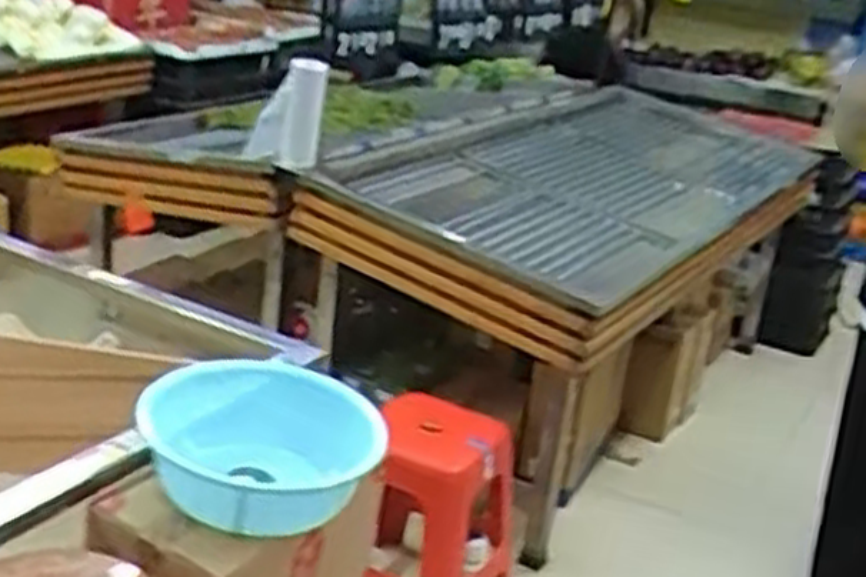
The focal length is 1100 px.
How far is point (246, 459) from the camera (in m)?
1.427
